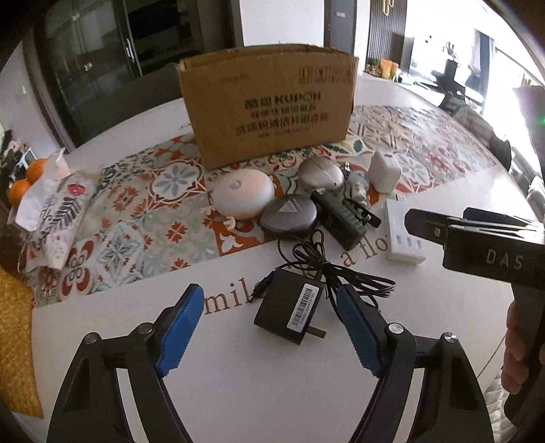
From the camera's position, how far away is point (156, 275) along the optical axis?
0.669 feet

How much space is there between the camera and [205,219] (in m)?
0.242

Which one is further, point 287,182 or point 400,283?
point 287,182

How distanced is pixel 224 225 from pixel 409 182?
0.278 meters

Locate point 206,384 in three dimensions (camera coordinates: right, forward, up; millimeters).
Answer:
(-56, 143, -136)

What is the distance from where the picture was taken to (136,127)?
1.428ft

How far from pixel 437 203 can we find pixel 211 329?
1.120 ft

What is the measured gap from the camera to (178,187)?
0.910ft

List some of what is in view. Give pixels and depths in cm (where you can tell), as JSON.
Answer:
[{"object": "white round lamp", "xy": [244, 196], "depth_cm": 21.7}, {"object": "open cardboard box", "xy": [269, 106], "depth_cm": 22.3}, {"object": "silver puck", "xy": [320, 172], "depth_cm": 23.5}, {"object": "grey oval case", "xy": [288, 216], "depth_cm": 20.3}, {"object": "woven yellow box", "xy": [14, 341]}, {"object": "tissue pack", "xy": [58, 218]}]

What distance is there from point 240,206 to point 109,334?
214 millimetres

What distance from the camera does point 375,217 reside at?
215 mm

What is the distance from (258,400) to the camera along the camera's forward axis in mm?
135

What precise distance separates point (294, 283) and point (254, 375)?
8.9cm

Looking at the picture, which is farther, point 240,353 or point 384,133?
point 384,133

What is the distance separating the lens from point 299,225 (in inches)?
7.84

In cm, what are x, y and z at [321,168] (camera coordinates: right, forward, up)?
(6.1, 23.8, 7.5)

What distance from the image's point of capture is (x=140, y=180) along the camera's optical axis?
0.977 feet

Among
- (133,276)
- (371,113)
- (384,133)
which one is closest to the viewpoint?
(133,276)
